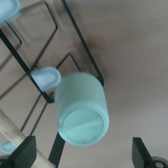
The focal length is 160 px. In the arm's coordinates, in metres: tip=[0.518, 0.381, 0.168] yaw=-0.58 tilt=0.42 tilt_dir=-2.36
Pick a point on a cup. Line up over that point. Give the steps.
Cup: pixel (82, 109)
Going straight down, the gripper lands at: (90, 112)
Offset right in the image ≈ -0.010 m
Offset up in the image ≈ 0.004 m
Image right, in the arm's axes = (cos(yaw), sin(yaw)) = (cos(-0.58), sin(-0.58)) = (0.836, -0.548)
Image up, in the arm's axes = (-sin(yaw), cos(yaw)) = (0.548, 0.836)
Move = offset right × image right + offset up × image up = -0.010 × (0.836, -0.548) + 0.004 × (0.548, 0.836) = (-0.006, 0.009) m
Goal = tip + move = (0.518, 0.381) + (-0.006, 0.009) = (0.512, 0.390) m
Length of the move = √((-0.006)² + 0.009²) = 0.011 m
Already lined up (within 0.02 m)? 0.011 < 0.02, so yes
